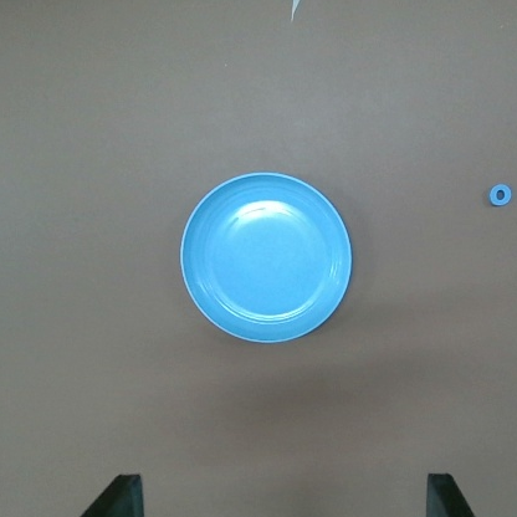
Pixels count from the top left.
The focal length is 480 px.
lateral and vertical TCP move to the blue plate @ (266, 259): 5.0cm to the left and 7.7cm up
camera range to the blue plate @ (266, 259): 57.3cm
